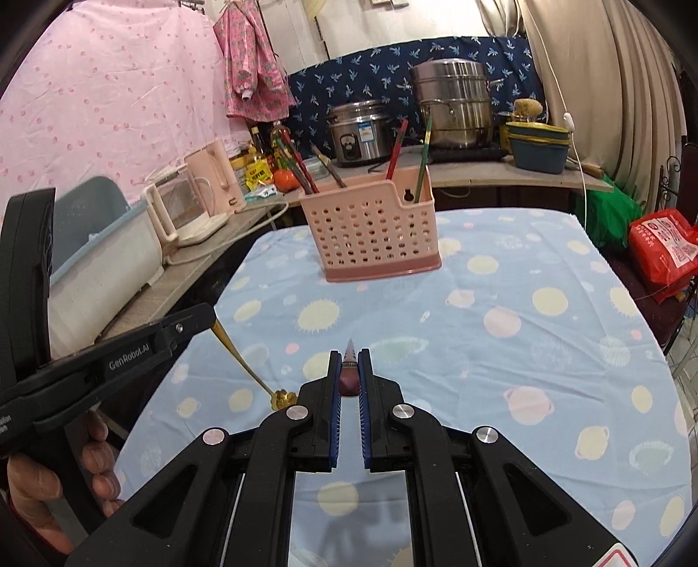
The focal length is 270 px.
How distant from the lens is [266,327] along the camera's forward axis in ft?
1.26

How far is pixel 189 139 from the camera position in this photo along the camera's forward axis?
0.81 m

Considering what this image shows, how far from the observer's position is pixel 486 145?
751mm

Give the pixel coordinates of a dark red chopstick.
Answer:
(350,351)

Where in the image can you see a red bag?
[663,248]

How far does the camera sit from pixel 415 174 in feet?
1.20

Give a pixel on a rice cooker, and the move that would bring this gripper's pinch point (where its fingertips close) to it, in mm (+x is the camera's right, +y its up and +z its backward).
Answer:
[359,135], offset (31, 621, -752)

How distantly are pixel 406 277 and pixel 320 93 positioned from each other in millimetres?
1148

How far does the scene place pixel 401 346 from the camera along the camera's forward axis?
297mm

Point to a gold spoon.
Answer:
(240,357)

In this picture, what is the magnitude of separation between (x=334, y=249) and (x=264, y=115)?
1112mm

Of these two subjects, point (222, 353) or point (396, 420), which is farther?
point (222, 353)

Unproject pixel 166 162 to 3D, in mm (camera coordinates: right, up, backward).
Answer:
(-667, 472, -726)

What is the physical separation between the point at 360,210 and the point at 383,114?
785mm

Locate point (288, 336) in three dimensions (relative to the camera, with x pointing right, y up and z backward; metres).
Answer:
(-0.086, -0.058, -0.359)

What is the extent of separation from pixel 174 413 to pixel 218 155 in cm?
67.7

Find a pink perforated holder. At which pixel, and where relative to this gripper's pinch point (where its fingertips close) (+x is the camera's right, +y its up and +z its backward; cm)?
(374, 230), offset (3.2, 12.3, -24.0)

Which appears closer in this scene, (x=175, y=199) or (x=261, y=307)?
(x=261, y=307)

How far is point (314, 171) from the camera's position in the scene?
36.18 inches

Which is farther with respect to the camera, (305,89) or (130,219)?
(305,89)

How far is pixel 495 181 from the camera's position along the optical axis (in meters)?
0.61

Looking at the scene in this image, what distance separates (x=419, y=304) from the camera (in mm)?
344
